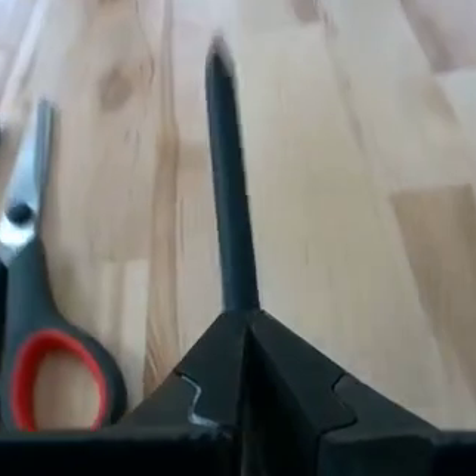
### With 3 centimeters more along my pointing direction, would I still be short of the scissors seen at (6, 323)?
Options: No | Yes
Yes

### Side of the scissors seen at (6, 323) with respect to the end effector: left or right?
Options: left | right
left

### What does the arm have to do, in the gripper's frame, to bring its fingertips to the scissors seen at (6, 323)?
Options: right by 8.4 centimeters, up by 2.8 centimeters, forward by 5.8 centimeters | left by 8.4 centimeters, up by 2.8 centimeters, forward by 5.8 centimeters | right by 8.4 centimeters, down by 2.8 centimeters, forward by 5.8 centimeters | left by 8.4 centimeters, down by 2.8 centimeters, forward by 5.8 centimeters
left by 8.4 centimeters, down by 2.8 centimeters, forward by 5.8 centimeters

